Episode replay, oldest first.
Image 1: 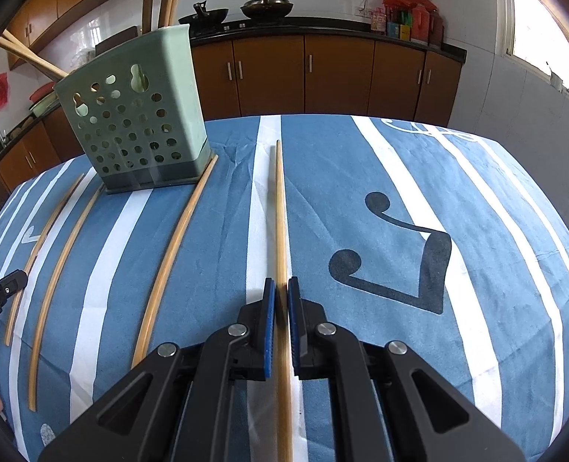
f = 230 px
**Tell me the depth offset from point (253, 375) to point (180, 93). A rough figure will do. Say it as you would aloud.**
Three inches

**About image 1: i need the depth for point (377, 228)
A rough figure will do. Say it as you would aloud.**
Six inches

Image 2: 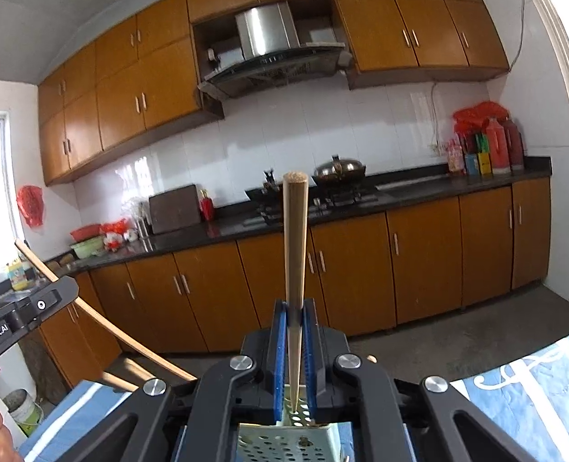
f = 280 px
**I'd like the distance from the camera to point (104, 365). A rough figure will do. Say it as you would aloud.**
Fifty-nine inches

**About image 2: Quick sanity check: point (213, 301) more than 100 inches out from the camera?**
No

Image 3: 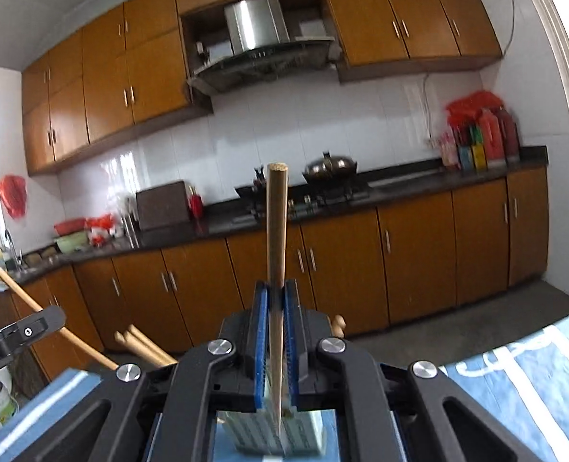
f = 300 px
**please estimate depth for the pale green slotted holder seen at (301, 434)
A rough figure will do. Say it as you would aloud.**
Twelve inches

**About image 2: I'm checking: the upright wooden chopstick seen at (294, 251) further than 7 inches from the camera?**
No

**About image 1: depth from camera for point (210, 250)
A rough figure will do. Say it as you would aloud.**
Six inches

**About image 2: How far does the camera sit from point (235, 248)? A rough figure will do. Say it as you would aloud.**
Fifty-five inches

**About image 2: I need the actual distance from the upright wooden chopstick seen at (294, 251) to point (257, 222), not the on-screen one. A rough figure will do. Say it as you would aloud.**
Fifty-five inches

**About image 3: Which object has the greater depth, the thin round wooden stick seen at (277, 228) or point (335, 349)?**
The thin round wooden stick seen at (277, 228)

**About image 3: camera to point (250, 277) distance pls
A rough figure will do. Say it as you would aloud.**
Fifty-nine inches

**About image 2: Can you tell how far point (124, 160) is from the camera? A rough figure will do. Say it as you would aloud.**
Seventy-eight inches

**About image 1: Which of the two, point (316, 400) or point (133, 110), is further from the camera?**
Point (133, 110)

